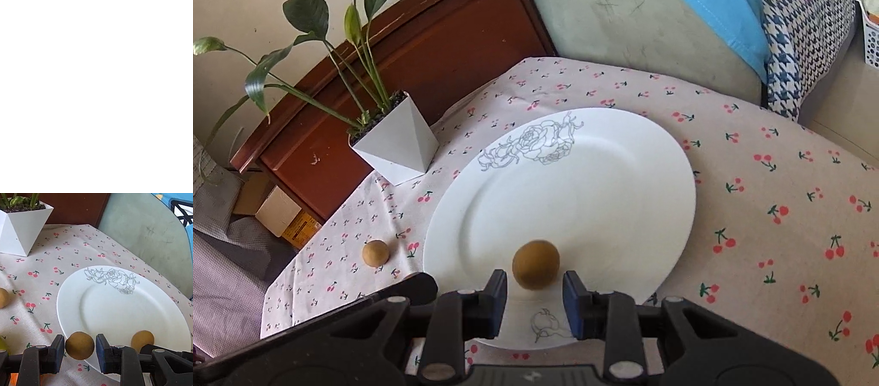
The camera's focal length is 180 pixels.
pixel [52, 286] camera range: 262 mm
distance camera to the round brown fruit seen at [80, 345]: 137 mm
lens-to-plant seen at [19, 228] distance: 251 mm
range to the white plate seen at [130, 307]: 276 mm
less depth (pixel [192, 349] vs the blue cover seen at [181, 216]): pixel [192, 349]
pixel [32, 332] or pixel [37, 249] nearer camera: pixel [32, 332]
d(the blue cover seen at [181, 216], the plant seen at [19, 228]): 331 mm
depth margin pixel [177, 224] over pixel [154, 313]: 87 mm
